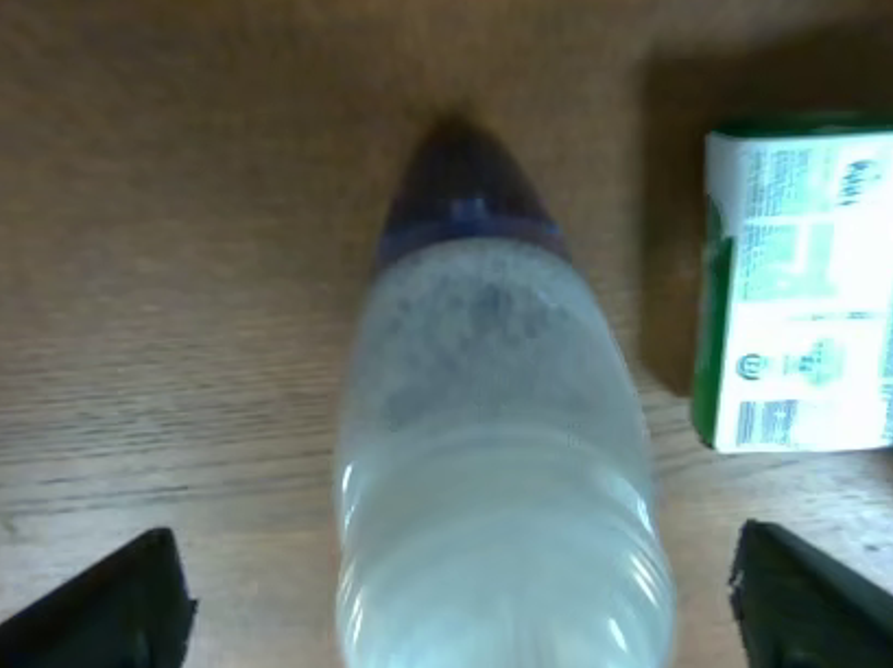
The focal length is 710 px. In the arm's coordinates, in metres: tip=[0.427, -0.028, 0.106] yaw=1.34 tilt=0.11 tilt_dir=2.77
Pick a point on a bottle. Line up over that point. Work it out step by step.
Bottle: at (501, 444)
Spot straight below the gripper: (463, 565)
Error right in the picture ≈ 0.005 m
Error up in the picture ≈ 0.018 m
Picture right, in the arm's axes = (cos(yaw), sin(yaw)) = (cos(1.34), sin(1.34)) = (0.229, 0.973)
Picture up, in the arm's axes = (-sin(yaw), cos(yaw)) = (-0.973, 0.229)
Move = error right × picture right + error up × picture up = 0.005 × (0.229, 0.973) + 0.018 × (-0.973, 0.229) = (-0.016, 0.009) m
Target = tip + move = (0.427, -0.028) + (-0.016, 0.009) = (0.411, -0.019) m
Length of the move = √((-0.016)² + 0.009²) = 0.018 m
Lined up to begin with (within 0.02 m)? 0.018 < 0.02, so yes
